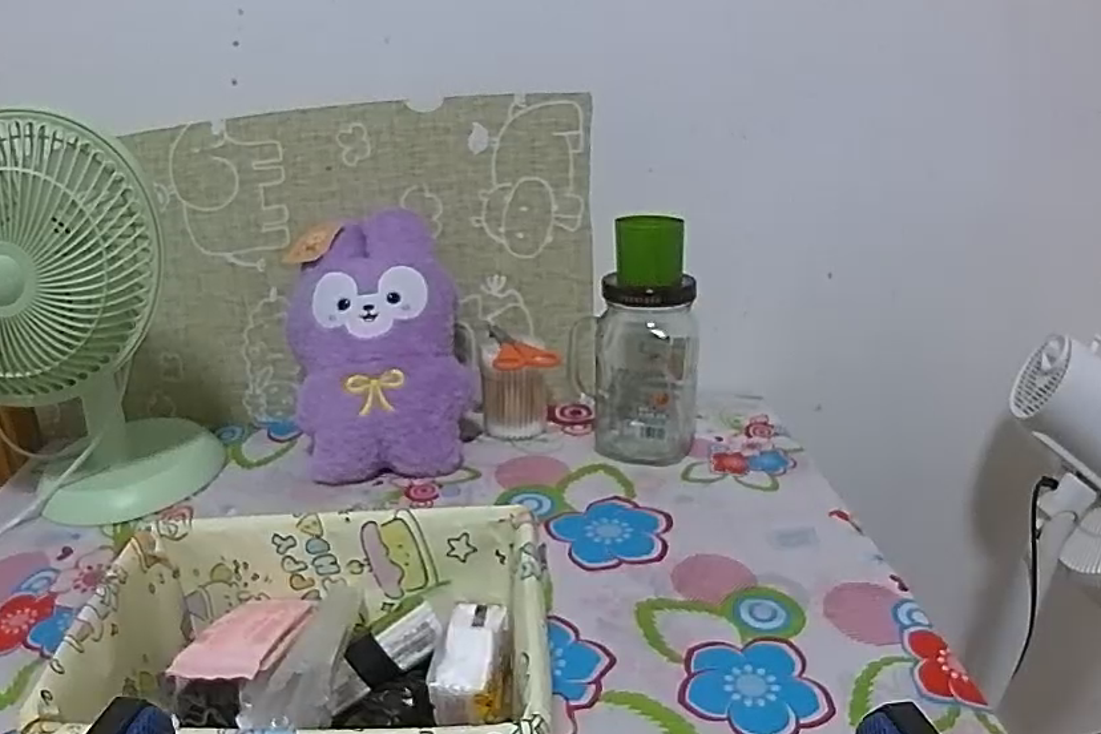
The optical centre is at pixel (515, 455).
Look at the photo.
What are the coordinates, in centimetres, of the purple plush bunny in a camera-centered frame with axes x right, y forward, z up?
[-10.5, 61.2, 9.4]
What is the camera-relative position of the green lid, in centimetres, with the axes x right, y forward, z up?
[10.0, 57.3, 16.4]
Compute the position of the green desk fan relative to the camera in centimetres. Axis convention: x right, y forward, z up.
[-31.9, 46.4, 12.7]
